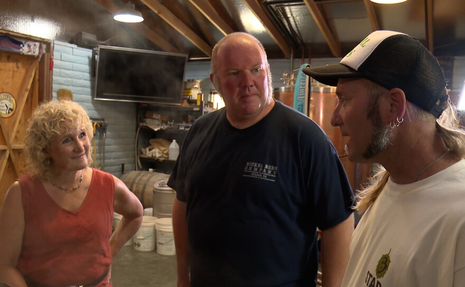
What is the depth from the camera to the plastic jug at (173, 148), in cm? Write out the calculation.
Edge pixels: (174, 139), (173, 160)
Physical size parallel to the image plane ≈ 37.0 cm
Size in the image = √((174 - 173)² + (160 - 139)²) = 21 px
Focal length ≈ 400 px
Depth = focal length · physical size / size in the image = 400 · 37.0 / 21 = 704.8 cm
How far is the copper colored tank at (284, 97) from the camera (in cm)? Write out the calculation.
Edge pixels: (291, 85), (291, 107)
Physical size parallel to the image plane ≈ 28.7 cm
Size in the image = 107 - 85 = 22 px
Depth = focal length · physical size / size in the image = 400 · 28.7 / 22 = 521.8 cm
